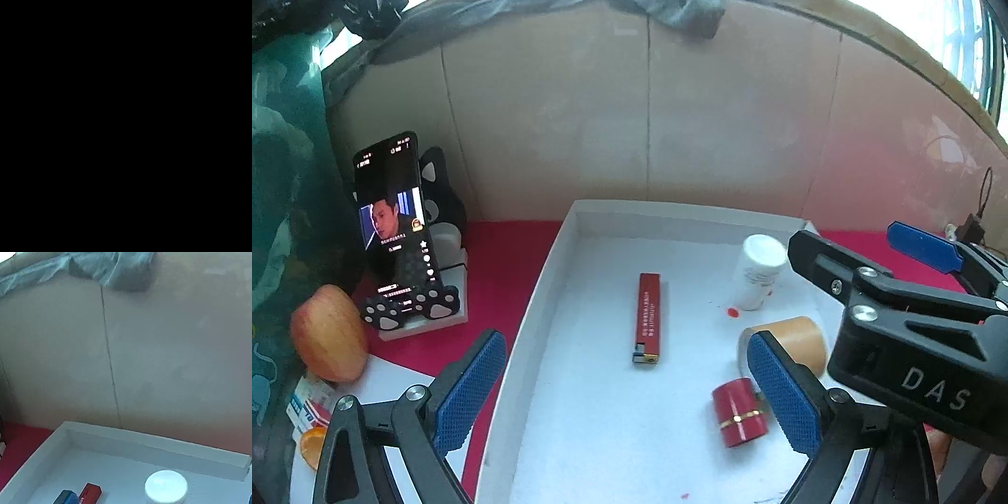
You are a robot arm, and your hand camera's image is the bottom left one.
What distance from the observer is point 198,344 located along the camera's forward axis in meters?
0.23

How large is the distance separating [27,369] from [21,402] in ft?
0.23

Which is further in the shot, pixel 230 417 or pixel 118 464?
pixel 118 464

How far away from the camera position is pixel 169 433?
0.931 ft

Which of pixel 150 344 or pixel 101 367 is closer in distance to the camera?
pixel 150 344

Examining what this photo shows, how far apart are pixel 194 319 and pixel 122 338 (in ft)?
0.26

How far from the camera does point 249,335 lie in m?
0.20

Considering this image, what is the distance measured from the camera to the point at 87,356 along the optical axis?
0.28 metres

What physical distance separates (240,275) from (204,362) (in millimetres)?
101

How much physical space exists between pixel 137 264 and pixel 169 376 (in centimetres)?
12.6

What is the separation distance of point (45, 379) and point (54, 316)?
9.4 centimetres

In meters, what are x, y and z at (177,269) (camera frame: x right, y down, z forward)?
(0.045, -0.107, 0.203)

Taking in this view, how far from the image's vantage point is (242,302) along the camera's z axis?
0.633 feet

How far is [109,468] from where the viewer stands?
0.27 meters

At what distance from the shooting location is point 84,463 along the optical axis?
0.28 meters

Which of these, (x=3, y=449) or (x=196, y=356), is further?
(x=3, y=449)

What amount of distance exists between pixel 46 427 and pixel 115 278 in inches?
10.37

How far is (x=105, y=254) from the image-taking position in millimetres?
214

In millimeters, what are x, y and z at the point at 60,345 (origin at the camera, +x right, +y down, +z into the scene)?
(-83, -43, 285)

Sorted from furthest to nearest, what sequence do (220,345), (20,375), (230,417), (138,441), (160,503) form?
(20,375), (138,441), (230,417), (220,345), (160,503)

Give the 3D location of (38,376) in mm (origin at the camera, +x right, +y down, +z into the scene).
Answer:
(-128, -6, 321)

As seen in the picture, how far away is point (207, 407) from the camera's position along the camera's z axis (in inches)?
9.87

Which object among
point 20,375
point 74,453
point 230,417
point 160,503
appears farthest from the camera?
point 20,375
